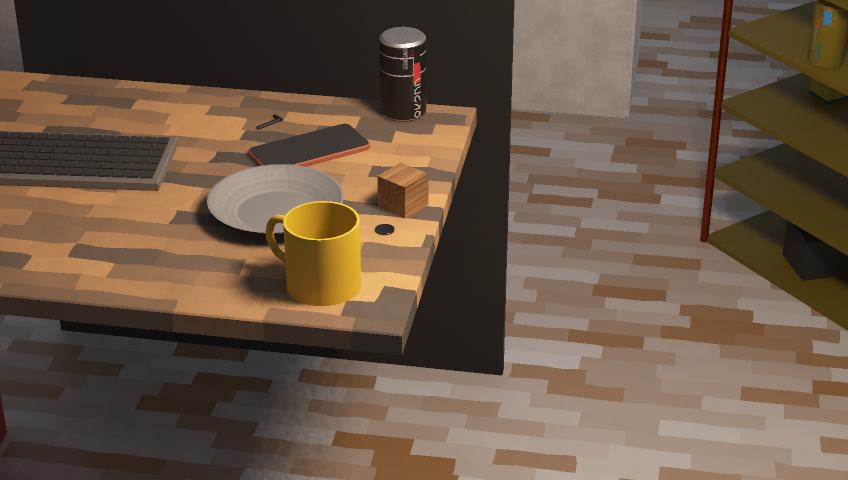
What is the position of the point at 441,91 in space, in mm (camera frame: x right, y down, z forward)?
(29, -249, 2752)

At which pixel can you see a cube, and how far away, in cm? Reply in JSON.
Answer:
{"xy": [402, 190], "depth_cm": 209.8}

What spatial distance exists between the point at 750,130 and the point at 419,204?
1905 mm

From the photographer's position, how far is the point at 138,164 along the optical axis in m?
2.21

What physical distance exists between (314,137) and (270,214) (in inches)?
8.18

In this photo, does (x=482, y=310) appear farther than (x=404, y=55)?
Yes

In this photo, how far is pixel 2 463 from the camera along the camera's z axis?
2.82 m

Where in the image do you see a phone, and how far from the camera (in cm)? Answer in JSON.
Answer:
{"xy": [311, 147], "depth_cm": 226.4}

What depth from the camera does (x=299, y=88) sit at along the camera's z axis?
2797mm

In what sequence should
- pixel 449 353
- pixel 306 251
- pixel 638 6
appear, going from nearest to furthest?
pixel 306 251, pixel 449 353, pixel 638 6

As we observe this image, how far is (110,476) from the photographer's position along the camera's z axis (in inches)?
109.98

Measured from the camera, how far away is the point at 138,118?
2357 millimetres

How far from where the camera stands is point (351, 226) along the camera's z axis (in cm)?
196.8

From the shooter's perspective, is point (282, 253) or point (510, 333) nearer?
point (282, 253)

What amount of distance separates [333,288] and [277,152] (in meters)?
0.38

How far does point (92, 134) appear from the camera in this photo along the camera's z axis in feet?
7.50

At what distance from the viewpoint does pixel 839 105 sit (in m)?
3.25

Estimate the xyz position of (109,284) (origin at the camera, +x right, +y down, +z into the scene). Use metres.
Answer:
(-0.381, 0.054, 1.986)

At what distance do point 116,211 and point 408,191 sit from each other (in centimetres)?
38.2
